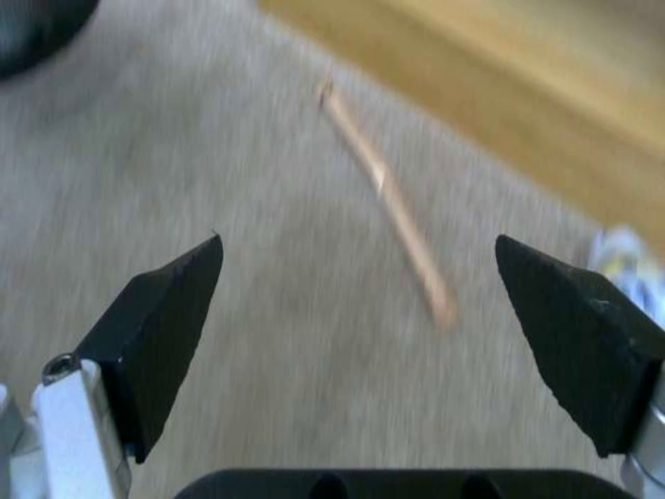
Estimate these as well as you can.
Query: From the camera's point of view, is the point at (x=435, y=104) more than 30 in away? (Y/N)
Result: N
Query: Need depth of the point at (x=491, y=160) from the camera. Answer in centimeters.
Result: ~47.1 cm
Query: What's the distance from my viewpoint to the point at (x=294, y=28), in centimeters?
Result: ~51.9 cm
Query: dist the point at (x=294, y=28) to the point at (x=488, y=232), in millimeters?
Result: ~366 mm
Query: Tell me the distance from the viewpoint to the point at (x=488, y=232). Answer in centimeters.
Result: ~44.4 cm
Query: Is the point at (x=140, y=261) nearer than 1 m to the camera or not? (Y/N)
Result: Y
